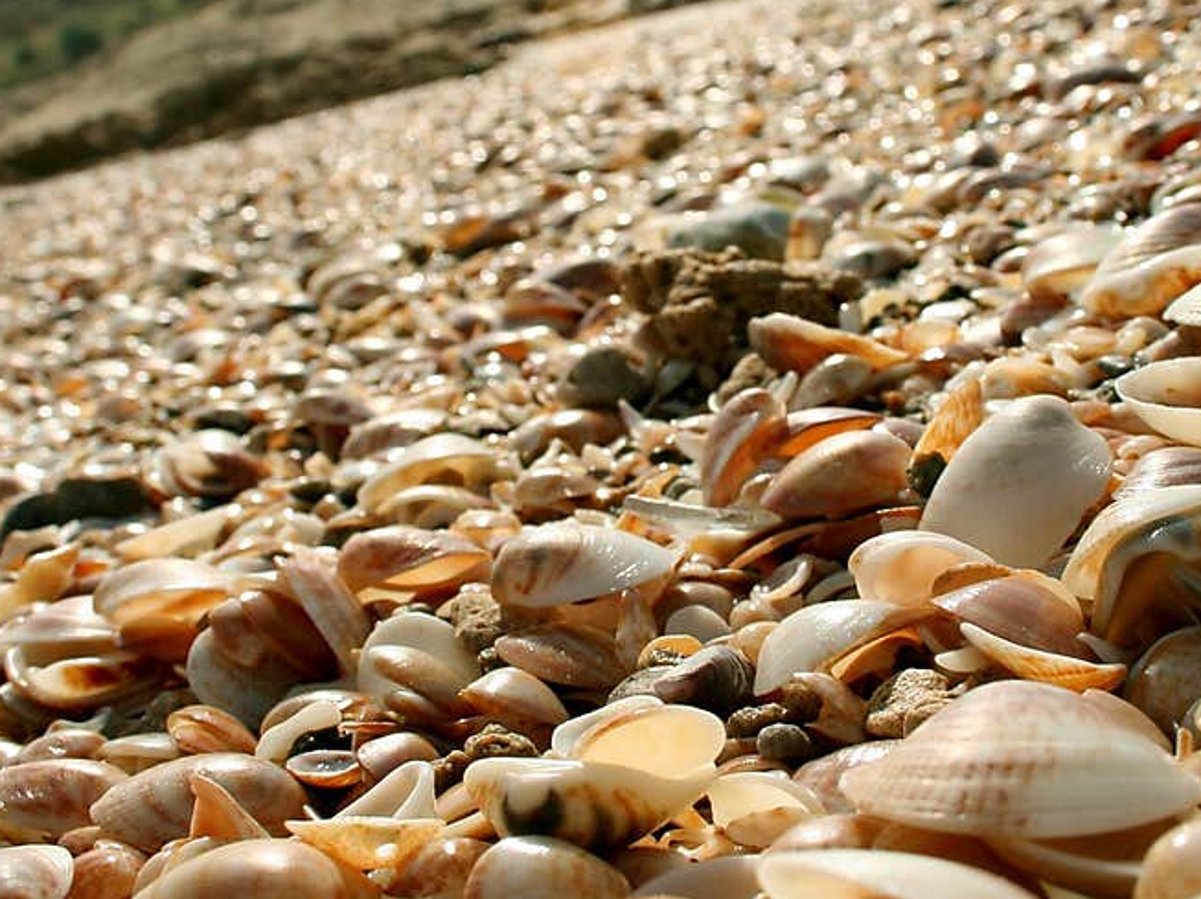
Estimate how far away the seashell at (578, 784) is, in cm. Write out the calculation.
Endpoints: (489, 827), (724, 724)
True size ≈ 2.3 cm
Size in the image = √((724 - 489)² + (827 - 724)²) = 257 px
Focal length ≈ 1690 px
Depth = focal length × true size / size in the image = 1690 × 2.3 / 257 = 15.1 cm
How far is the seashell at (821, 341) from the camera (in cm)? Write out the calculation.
Endpoints: (750, 322), (909, 365)
True size ≈ 2.7 cm
Size in the image = √((909 - 750)² + (365 - 322)²) = 165 px
Depth = focal length × true size / size in the image = 1690 × 2.7 / 165 = 27.7 cm
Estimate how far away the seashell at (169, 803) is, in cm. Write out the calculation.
Endpoints: (91, 822), (302, 789)
True size ≈ 2.2 cm
Size in the image = √((302 - 91)² + (822 - 789)²) = 214 px
Depth = focal length × true size / size in the image = 1690 × 2.2 / 214 = 17.4 cm
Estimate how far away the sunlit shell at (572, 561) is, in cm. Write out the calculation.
Endpoints: (490, 587), (674, 553)
True size ≈ 2.2 cm
Size in the image = √((674 - 490)² + (587 - 553)²) = 187 px
Depth = focal length × true size / size in the image = 1690 × 2.2 / 187 = 19.9 cm
